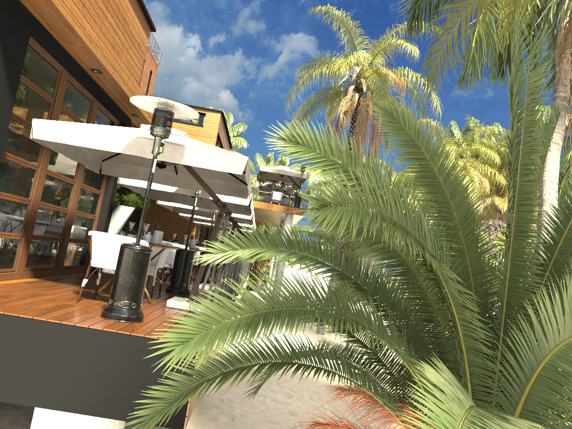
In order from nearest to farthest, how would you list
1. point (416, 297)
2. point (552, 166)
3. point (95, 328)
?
point (95, 328), point (416, 297), point (552, 166)

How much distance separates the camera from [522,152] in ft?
10.5

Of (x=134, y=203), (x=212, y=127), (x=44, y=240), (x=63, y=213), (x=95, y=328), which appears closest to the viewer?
(x=95, y=328)

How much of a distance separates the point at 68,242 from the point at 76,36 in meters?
3.43

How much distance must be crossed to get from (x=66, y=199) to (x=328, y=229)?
170 inches

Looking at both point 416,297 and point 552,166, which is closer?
point 416,297

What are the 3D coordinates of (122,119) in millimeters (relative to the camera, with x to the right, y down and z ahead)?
(-2990, -1560, 9065)

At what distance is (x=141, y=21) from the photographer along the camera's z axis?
29.8 ft

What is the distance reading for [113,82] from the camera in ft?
24.2

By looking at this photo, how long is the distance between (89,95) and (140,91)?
43.0 inches

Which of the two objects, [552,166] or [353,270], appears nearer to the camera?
[353,270]

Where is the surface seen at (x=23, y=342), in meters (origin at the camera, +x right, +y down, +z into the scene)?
(-2.18, 1.14, 4.12)

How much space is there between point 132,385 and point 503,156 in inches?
1057

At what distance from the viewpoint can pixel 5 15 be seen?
489 cm

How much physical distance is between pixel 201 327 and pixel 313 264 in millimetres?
1484

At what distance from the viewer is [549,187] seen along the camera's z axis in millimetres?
10330

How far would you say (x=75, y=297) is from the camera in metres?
5.67

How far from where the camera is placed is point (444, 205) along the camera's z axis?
442 cm

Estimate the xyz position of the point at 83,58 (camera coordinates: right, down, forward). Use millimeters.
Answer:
(-2662, -1928, 6510)

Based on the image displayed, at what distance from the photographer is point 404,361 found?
11.6 ft

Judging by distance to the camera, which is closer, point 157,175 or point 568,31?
point 568,31

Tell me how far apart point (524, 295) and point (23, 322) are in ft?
12.9

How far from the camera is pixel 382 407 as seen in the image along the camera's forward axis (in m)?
4.47
